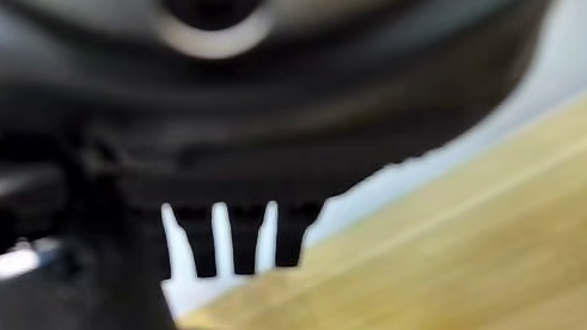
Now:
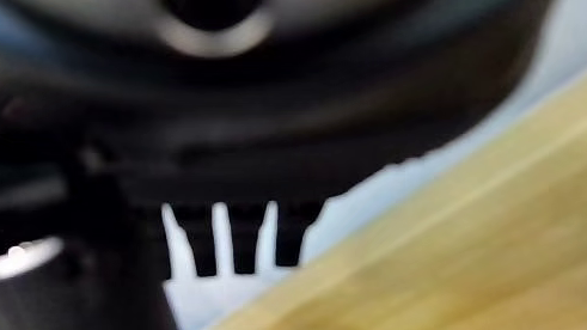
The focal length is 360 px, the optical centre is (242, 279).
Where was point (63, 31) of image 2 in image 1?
on the gripper
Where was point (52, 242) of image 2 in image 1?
on the gripper
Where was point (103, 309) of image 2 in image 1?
on the gripper
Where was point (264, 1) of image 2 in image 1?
on the gripper
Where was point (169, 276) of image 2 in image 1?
on the gripper
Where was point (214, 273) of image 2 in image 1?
on the gripper
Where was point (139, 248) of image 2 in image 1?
on the gripper
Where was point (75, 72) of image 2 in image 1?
on the gripper
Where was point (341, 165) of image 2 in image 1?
on the gripper
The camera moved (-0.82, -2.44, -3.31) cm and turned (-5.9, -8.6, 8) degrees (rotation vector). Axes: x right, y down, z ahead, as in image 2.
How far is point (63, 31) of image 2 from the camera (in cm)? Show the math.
Same point in image 1: it moves with the camera, so can't triangulate
Depth ≈ 4.1 cm
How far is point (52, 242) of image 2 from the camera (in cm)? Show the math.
Same point in image 1: it moves with the camera, so can't triangulate
Depth ≈ 5.6 cm
